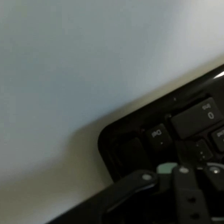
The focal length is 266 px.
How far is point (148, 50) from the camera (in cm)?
19.3
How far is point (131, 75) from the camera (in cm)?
19.2
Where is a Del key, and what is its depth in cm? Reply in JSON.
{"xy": [157, 136], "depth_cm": 17.5}
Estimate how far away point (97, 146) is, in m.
0.190
